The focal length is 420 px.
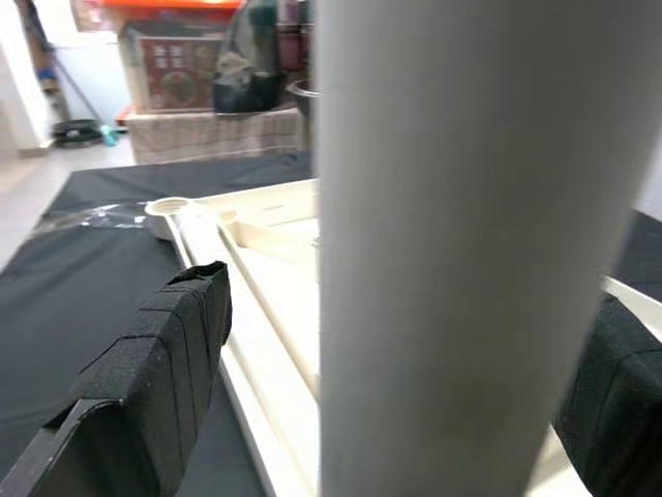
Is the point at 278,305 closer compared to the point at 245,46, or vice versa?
the point at 278,305

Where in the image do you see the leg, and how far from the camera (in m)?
(465, 250), 0.056 m

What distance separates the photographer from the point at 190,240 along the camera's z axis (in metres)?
0.439

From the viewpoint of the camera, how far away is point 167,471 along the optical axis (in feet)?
0.230

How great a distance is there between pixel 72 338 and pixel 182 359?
35.6 cm

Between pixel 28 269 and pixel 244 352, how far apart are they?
0.319 m

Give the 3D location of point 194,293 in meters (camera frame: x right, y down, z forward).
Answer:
(-0.028, 0.010, 0.085)

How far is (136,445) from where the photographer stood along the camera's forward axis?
2.44 inches

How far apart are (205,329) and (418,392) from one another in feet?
0.150

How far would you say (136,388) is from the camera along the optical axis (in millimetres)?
61

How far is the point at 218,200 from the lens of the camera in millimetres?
532

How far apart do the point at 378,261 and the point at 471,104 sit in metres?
0.024

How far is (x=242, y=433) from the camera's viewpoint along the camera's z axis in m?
0.284

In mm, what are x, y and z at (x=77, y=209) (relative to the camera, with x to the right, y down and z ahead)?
(-362, -48, 593)

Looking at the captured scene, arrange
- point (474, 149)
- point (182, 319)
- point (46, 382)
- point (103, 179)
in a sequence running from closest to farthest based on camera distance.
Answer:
point (474, 149)
point (182, 319)
point (46, 382)
point (103, 179)

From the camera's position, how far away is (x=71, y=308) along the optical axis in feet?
1.318

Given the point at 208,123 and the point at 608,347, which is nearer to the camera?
the point at 608,347

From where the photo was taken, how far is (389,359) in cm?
6.5
